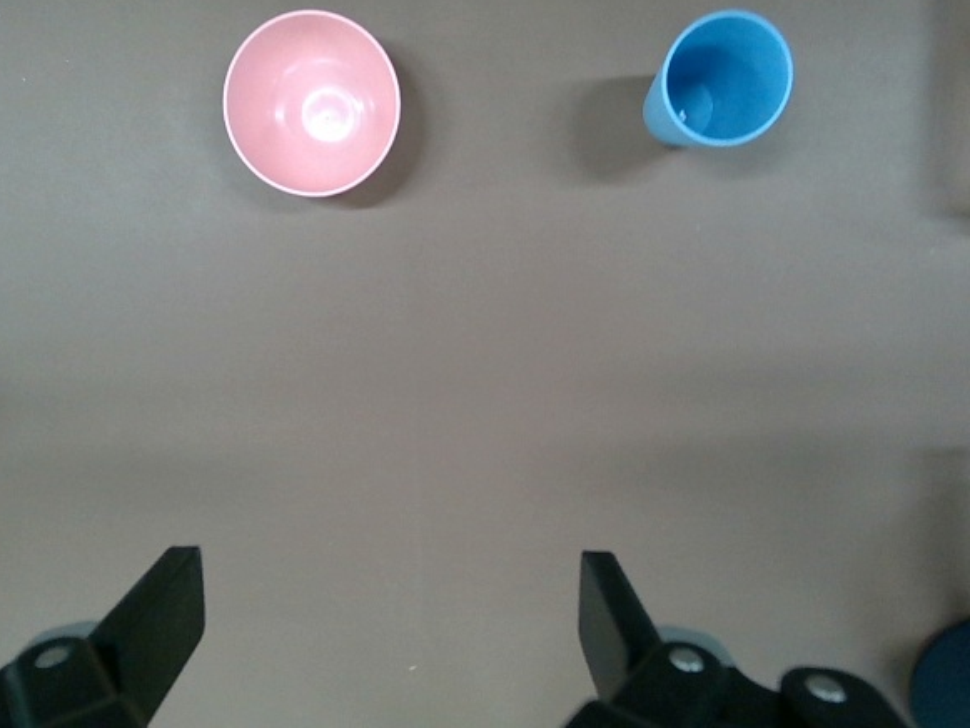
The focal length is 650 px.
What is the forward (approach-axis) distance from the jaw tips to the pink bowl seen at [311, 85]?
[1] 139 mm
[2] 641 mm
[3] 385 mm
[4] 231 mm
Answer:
[3] 385 mm
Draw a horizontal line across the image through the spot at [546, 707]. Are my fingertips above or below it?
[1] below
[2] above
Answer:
[2] above
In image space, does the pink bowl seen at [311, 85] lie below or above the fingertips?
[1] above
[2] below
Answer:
[1] above
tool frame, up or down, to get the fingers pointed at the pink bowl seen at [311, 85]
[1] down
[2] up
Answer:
[2] up
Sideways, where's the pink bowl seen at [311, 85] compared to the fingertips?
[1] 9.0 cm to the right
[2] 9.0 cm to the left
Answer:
[2] 9.0 cm to the left
